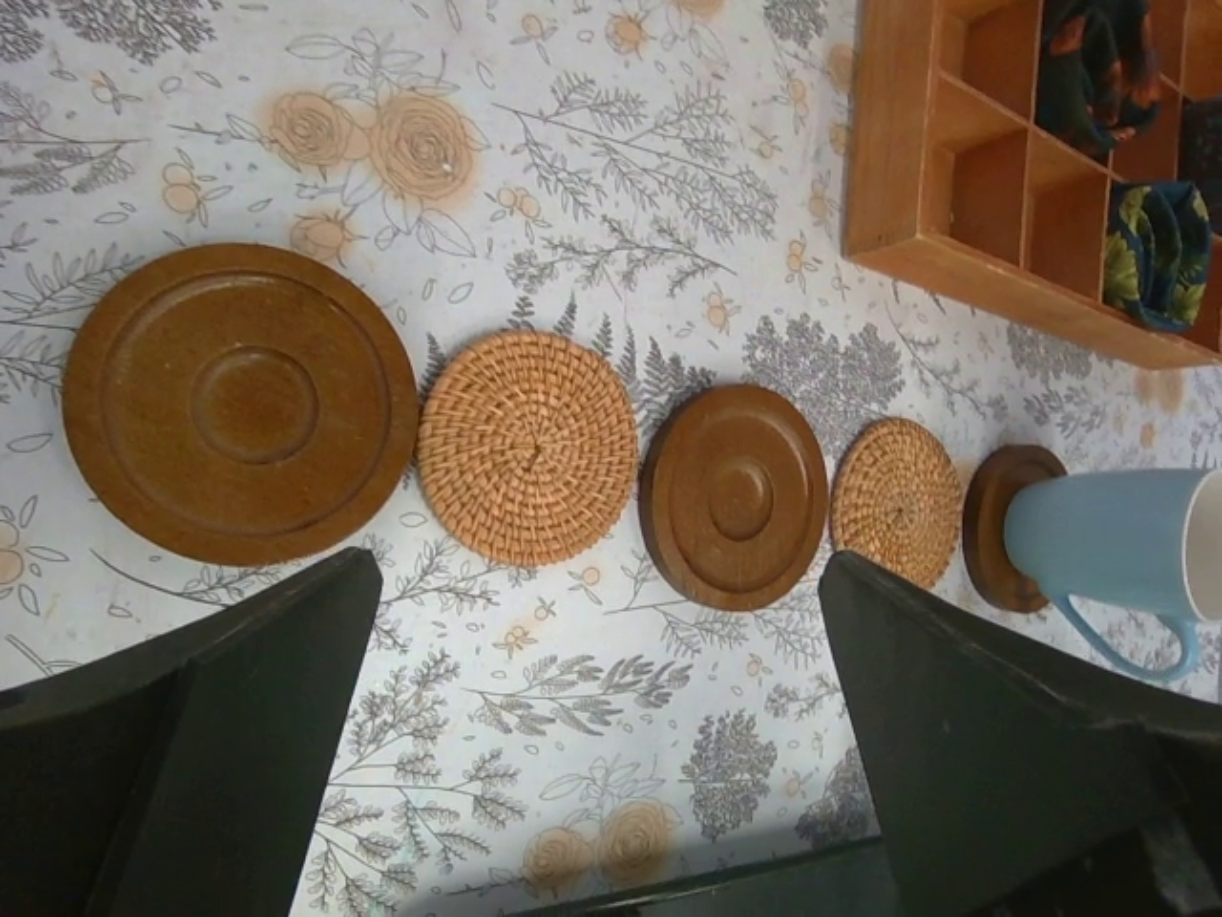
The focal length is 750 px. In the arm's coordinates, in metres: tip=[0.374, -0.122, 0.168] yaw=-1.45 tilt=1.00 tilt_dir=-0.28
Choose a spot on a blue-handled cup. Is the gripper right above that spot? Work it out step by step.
Blue-handled cup: at (1117, 554)
Spot straight below the gripper: (389, 520)
Gap right in the picture ~ 0.370 m
Gap up in the picture ~ -0.025 m
Picture right, in the arm's axes = (cos(yaw), sin(yaw)) = (cos(-1.45), sin(-1.45)) = (0.121, -0.993)
Picture up, in the arm's axes = (-sin(yaw), cos(yaw)) = (0.993, 0.121)
Move = gap right * picture right + gap up * picture up = 0.370 * (0.121, -0.993) + (-0.025) * (0.993, 0.121) = (0.020, -0.370) m
New position = tip + move = (0.374, -0.122) + (0.020, -0.370) = (0.394, -0.492) m
Length of the move = sqrt(0.020**2 + (-0.370)**2) = 0.371 m
Lined up (within 0.02 m)? 0.371 >= 0.02, so no
